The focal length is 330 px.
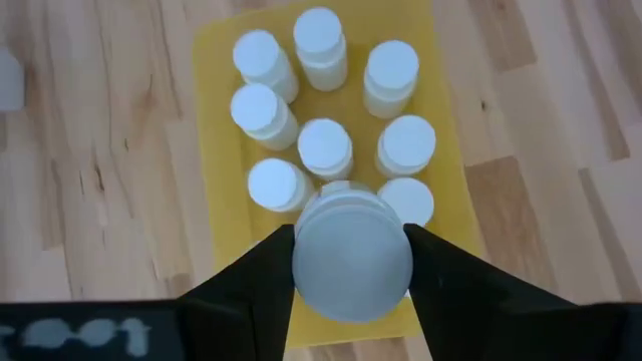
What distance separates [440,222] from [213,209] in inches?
7.90

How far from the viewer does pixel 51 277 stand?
322 millimetres

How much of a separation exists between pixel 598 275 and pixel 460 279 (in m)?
0.280

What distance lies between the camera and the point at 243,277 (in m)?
0.069

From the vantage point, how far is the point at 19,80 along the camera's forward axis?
1.122 ft

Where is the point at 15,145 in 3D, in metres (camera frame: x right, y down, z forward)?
(-0.326, -0.040, 0.341)

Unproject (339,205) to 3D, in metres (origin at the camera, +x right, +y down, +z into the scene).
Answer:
(0.005, 0.006, 0.094)

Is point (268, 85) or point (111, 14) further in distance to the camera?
point (111, 14)

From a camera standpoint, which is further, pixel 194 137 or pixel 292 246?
pixel 194 137

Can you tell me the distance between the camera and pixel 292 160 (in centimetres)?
30.1

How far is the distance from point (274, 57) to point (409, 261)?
7.71 inches

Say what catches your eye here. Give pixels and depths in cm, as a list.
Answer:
- white bottle (351,263): 9.2 cm

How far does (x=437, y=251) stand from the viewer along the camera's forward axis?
0.272ft

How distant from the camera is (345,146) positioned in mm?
225

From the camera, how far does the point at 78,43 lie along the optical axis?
0.344m

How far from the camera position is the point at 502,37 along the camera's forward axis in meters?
0.290

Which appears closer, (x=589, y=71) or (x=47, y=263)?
(x=589, y=71)

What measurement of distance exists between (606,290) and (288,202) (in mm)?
267
